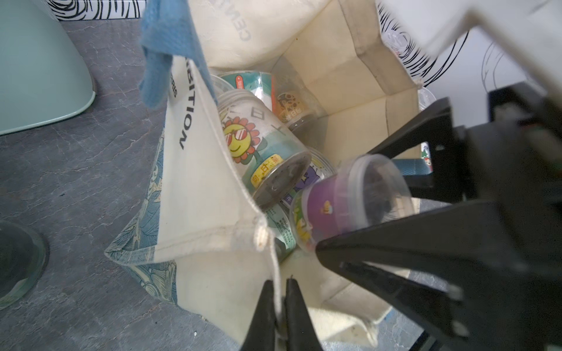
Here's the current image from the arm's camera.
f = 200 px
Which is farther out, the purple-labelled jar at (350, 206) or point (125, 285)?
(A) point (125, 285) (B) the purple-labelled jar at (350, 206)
(A)
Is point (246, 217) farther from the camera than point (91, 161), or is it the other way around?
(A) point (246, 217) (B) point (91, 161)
(B)
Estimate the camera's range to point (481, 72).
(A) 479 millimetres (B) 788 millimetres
(A)
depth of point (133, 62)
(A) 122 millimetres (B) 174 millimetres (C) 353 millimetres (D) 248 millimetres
(C)
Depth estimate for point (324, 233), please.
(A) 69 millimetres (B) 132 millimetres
(B)
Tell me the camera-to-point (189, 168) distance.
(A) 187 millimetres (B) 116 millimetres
(B)
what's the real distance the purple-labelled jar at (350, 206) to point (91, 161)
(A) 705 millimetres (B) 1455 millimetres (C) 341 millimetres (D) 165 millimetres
(C)
